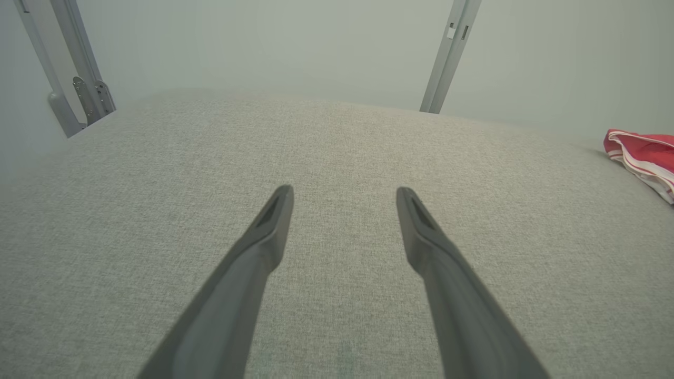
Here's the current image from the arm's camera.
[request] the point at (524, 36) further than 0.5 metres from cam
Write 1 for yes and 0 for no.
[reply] 1
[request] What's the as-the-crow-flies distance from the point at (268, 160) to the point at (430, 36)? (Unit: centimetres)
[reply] 63.2 centimetres
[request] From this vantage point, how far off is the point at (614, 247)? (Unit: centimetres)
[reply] 24.1 centimetres
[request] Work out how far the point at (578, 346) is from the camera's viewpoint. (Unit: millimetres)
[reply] 174 millimetres
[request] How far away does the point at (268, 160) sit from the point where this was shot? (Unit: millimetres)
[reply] 284 millimetres
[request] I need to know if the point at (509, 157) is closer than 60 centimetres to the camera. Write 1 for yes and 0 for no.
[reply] 1
